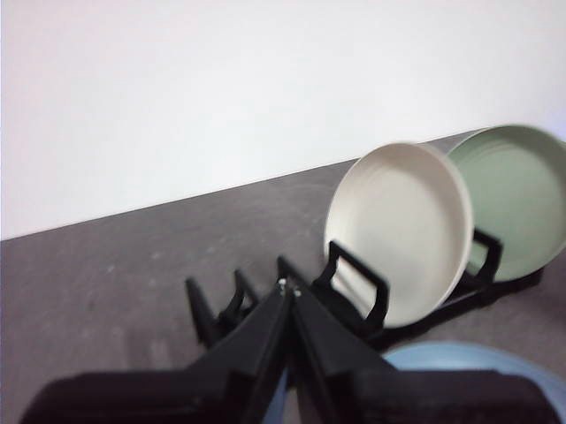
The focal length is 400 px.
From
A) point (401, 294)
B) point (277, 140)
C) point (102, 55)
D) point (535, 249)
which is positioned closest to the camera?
point (401, 294)

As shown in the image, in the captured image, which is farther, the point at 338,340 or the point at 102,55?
the point at 102,55

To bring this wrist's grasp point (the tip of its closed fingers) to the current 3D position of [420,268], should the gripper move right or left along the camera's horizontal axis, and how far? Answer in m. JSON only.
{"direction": "right", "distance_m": 0.132}

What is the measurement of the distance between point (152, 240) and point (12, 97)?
316mm

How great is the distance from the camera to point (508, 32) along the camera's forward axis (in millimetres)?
1011

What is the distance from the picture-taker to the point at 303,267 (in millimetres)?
553

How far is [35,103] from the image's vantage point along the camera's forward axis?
653 millimetres

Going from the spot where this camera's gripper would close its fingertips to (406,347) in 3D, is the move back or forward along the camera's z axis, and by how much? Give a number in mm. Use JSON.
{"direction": "forward", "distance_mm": 276}

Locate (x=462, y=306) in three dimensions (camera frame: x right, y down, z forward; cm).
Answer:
(19.4, 10.6, 45.3)

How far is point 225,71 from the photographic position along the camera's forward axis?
2.534ft

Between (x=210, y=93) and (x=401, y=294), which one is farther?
(x=210, y=93)

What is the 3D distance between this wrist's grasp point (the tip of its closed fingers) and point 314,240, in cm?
48.6

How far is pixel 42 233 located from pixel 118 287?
24.9 cm

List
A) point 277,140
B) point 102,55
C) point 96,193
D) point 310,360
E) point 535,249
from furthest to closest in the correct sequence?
point 277,140, point 96,193, point 102,55, point 535,249, point 310,360

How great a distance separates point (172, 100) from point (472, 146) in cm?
51.8

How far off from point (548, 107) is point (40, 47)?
131.4 cm

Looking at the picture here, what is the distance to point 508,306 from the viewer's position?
45.4cm

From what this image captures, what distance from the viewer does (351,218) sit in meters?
0.495

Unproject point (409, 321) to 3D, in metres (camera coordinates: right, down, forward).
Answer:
(0.114, 0.105, 0.385)

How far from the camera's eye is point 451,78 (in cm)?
100.3

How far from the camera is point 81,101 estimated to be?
68.1 centimetres

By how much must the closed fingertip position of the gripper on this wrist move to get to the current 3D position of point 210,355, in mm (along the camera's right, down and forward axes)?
(-17, 3, -47)

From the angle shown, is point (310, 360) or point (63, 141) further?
point (63, 141)

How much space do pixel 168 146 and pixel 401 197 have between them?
1.611 feet

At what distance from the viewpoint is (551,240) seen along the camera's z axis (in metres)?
0.442

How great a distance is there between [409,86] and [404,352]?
2.448 ft

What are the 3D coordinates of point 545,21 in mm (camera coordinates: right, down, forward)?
(672, -504, 1055)
